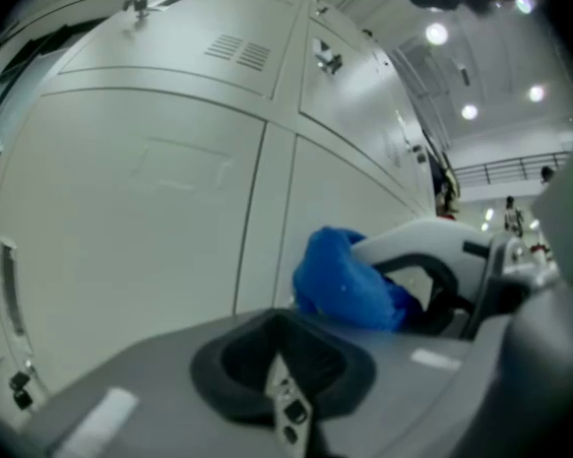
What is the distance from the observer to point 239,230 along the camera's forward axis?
10.7 centimetres

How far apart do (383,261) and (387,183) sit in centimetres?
19.8

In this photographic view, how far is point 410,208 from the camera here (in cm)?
27.6

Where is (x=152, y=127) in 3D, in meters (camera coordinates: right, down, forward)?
(-0.096, -0.076, 0.077)

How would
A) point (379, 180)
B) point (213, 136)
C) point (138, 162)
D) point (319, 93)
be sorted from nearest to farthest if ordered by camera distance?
point (138, 162) < point (213, 136) < point (319, 93) < point (379, 180)

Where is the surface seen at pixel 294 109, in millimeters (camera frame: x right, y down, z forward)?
(10, -126, 138)

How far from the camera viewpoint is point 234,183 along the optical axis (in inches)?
4.20

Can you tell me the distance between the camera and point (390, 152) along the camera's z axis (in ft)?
0.801

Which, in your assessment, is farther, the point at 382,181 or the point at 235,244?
the point at 382,181

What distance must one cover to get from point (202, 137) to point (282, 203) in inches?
3.22

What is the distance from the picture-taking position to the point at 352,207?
17.0cm

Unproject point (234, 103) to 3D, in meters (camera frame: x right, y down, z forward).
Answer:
(-0.044, -0.111, 0.108)

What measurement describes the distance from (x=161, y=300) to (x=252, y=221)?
0.281ft

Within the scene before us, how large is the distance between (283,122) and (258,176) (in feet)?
0.216

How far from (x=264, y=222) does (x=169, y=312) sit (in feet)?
0.314

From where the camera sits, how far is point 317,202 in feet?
0.475

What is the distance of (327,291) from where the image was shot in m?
0.069

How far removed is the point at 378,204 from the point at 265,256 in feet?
0.589

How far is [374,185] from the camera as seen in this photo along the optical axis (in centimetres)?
20.0

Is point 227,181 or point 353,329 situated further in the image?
point 227,181

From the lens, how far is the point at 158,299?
0.077 m

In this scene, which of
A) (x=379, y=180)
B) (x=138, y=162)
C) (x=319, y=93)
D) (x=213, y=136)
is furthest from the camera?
(x=379, y=180)

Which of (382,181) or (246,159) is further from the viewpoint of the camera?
(382,181)
